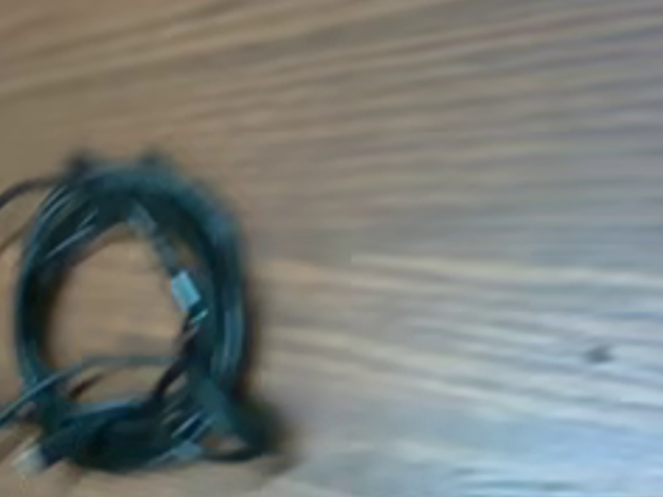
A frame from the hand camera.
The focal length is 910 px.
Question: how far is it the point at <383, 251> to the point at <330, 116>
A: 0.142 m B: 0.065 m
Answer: B

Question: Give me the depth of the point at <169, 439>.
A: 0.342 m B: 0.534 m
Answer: A

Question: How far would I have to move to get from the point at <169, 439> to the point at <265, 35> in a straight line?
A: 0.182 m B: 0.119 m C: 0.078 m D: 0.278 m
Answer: A

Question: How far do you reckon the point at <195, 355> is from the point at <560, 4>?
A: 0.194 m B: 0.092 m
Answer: A

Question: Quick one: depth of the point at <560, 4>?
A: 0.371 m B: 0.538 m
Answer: A

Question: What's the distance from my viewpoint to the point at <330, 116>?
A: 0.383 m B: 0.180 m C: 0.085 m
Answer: A

